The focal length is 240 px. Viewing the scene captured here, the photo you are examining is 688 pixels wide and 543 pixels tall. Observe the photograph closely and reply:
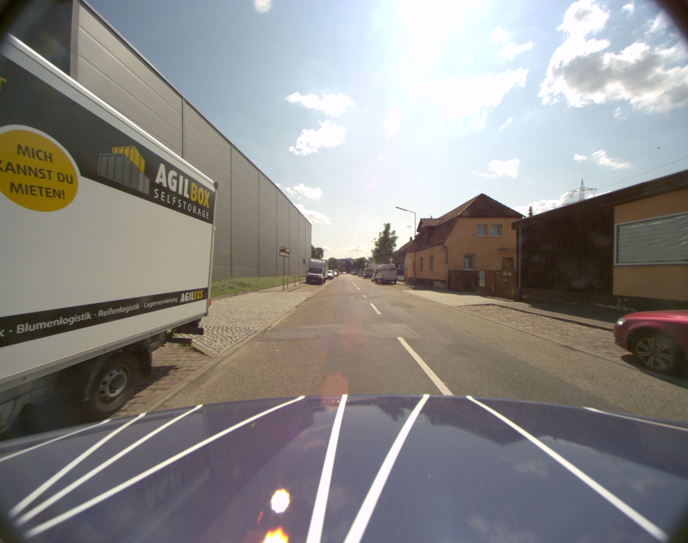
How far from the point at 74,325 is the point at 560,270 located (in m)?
13.7

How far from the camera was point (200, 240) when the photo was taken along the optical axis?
3990mm

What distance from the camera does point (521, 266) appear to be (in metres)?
12.1

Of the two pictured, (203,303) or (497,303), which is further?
(497,303)

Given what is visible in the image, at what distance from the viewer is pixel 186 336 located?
4.28m

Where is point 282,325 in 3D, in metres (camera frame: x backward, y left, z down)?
(-7.80, 2.02, 1.65)

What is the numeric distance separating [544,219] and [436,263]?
1207 centimetres

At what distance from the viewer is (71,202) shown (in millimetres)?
2044

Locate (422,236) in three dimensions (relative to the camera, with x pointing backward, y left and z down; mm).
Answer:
(-27422, -8735, -4331)

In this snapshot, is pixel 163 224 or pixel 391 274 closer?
pixel 163 224

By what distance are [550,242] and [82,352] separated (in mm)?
14054

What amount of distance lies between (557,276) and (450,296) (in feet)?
17.6

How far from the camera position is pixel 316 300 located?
14.3m

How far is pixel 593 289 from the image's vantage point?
861 centimetres

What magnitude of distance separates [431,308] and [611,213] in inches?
260

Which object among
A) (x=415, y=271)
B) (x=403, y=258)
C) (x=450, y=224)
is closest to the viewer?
(x=450, y=224)

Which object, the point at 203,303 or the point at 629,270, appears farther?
the point at 629,270

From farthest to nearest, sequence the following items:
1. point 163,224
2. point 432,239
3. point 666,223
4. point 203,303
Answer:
point 432,239 > point 666,223 > point 203,303 > point 163,224

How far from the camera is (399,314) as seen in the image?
28.5ft

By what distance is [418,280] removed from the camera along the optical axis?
28.4 metres

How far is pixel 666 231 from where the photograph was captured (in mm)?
6709

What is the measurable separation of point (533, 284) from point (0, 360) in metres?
14.8

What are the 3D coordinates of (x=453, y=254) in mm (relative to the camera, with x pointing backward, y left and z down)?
(-20701, -9241, -1682)
